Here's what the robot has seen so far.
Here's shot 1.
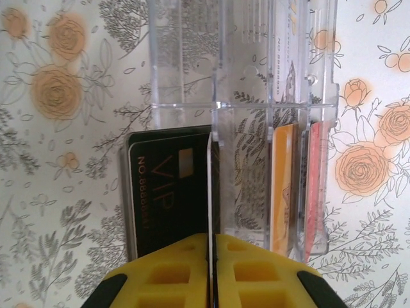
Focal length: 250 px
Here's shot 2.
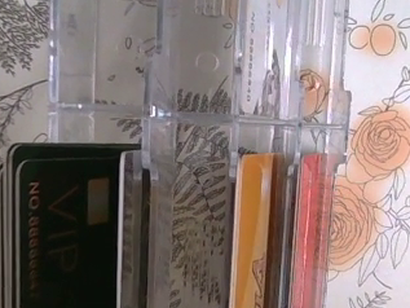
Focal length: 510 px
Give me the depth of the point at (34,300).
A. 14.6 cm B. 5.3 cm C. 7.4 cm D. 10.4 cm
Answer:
D. 10.4 cm
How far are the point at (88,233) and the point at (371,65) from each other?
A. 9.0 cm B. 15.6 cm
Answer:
B. 15.6 cm
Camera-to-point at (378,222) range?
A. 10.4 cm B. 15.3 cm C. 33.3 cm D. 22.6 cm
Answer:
D. 22.6 cm
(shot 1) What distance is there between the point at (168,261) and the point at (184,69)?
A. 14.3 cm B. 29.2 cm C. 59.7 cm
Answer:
A. 14.3 cm
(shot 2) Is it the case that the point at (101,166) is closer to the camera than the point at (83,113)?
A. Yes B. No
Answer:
A. Yes
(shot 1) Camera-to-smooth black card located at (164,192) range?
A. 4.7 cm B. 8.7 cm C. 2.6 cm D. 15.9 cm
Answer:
B. 8.7 cm
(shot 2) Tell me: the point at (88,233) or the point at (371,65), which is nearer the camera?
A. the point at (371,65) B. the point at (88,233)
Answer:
B. the point at (88,233)
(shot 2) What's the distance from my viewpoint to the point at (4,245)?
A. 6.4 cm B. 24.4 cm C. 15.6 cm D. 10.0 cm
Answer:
D. 10.0 cm
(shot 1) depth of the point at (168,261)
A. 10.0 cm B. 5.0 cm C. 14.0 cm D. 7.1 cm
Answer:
D. 7.1 cm
